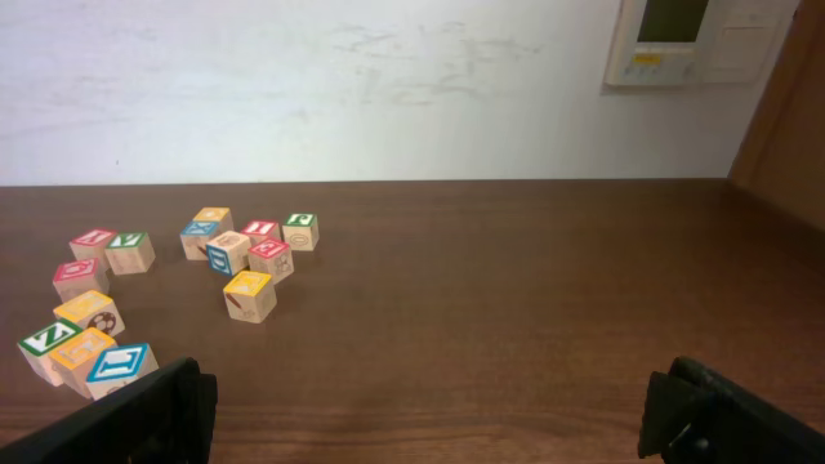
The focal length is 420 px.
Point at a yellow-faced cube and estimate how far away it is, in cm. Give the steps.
Position in the image: (250, 298)
Edges: (243, 272), (257, 322)
Size in pixels = sqrt((257 - 243)**2 + (322 - 272)**2) = 52 px
True size ~ 4.5 cm
Distance = focal length * true size / size in pixels = 420 * 4.5 / 52 = 36.3 cm
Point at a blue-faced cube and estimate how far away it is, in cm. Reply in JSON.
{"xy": [124, 362], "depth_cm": 27.9}
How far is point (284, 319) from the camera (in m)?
0.364
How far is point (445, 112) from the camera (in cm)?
58.8
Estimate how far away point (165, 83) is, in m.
0.541
